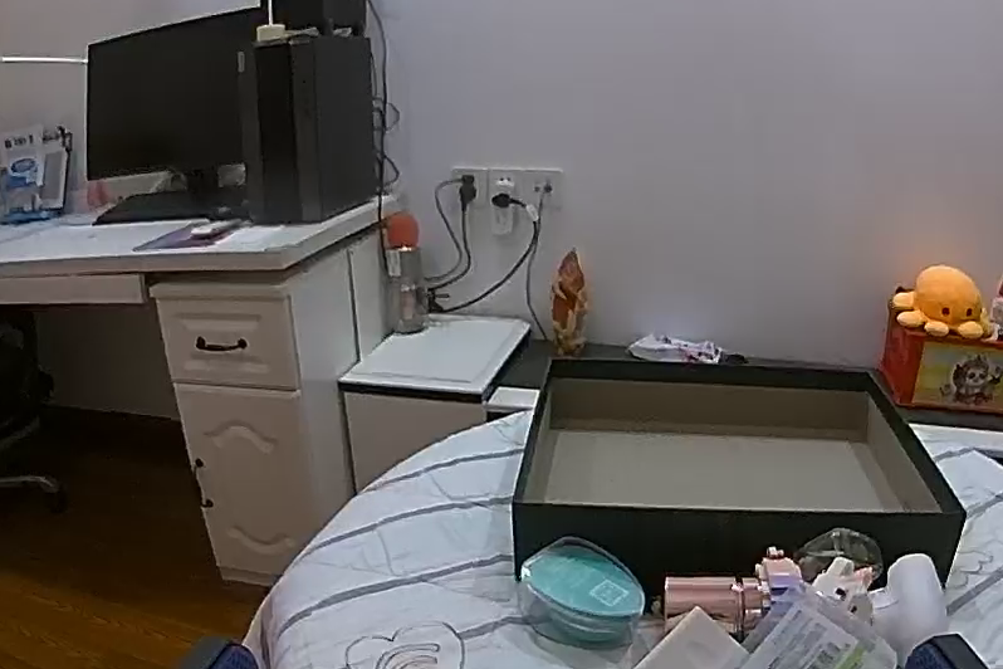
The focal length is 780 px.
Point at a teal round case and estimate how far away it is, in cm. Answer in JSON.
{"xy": [580, 589], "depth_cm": 41.6}
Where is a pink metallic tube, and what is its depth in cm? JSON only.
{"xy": [705, 596], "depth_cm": 39.5}
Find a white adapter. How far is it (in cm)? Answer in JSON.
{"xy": [685, 660], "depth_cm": 35.9}
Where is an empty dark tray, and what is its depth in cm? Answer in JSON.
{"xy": [580, 447], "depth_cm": 62.8}
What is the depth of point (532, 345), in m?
1.718
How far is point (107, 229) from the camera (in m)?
1.521
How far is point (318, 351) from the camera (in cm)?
139.3
